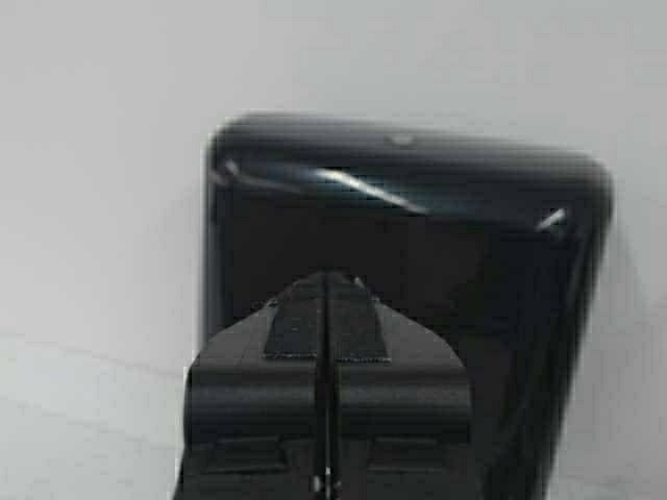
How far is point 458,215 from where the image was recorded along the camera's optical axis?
0.48 meters

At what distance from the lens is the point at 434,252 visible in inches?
19.13

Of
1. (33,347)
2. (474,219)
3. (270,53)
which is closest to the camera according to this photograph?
(474,219)

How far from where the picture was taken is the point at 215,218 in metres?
0.54

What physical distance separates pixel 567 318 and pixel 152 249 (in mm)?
453

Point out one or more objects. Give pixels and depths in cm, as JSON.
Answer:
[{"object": "black dispenser", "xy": [416, 230], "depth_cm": 48.6}]

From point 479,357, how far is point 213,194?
0.24 metres

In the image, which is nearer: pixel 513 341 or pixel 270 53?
pixel 513 341

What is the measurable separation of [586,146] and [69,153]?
0.53 metres

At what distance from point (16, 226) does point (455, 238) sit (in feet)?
1.84

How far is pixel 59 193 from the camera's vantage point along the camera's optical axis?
0.77 m

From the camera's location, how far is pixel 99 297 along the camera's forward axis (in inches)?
31.53

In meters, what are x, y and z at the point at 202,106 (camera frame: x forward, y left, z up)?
(0.685, 0.132, 0.163)

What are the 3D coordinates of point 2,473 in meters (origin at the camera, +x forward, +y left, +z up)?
(0.758, 0.365, -0.222)

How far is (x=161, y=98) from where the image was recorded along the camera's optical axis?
2.282 ft

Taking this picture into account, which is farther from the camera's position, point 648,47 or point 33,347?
point 33,347

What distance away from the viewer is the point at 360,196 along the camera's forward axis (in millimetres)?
497

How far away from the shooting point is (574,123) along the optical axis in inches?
23.18
